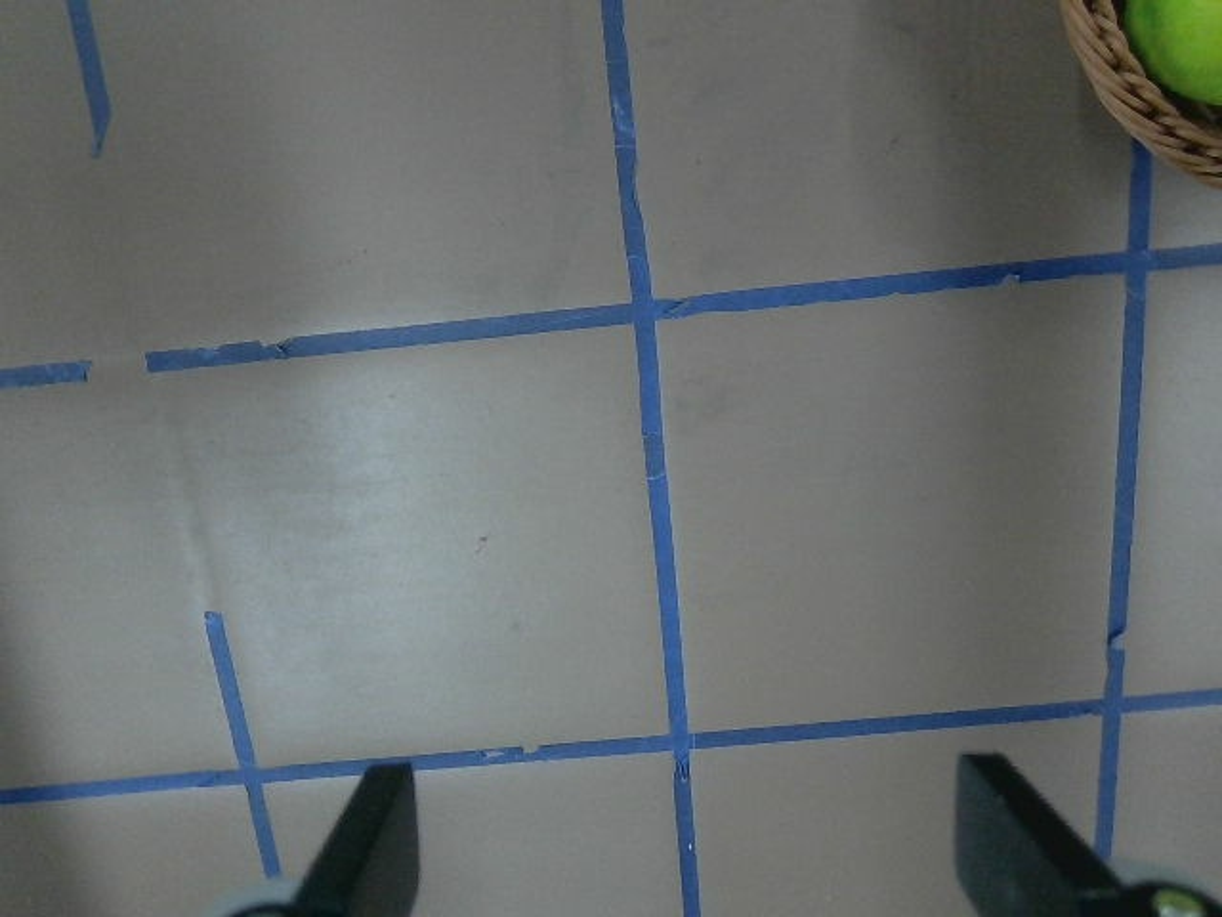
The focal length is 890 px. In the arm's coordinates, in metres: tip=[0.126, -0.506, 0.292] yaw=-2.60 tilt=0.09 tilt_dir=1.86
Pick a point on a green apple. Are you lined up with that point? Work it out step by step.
Green apple: pixel (1184, 37)
Going straight down, the gripper lands at: (652, 457)
Gap right in the picture: about 0.202 m
Gap up in the picture: about 0.174 m
Picture right, in the arm's axes = (cos(yaw), sin(yaw)) = (cos(-2.60), sin(-2.60)) = (-0.857, -0.516)
Picture up, in the arm's axes = (-sin(yaw), cos(yaw)) = (0.516, -0.857)
Move = gap right * picture right + gap up * picture up = 0.202 * (-0.857, -0.516) + 0.174 * (0.516, -0.857) = (-0.083, -0.253) m
New position = tip + move = (0.126, -0.506) + (-0.083, -0.253) = (0.043, -0.759) m
Length of the move = sqrt((-0.083)^2 + (-0.253)^2) = 0.266 m
Lined up (within 0.02 m)? 0.266 >= 0.02, so no
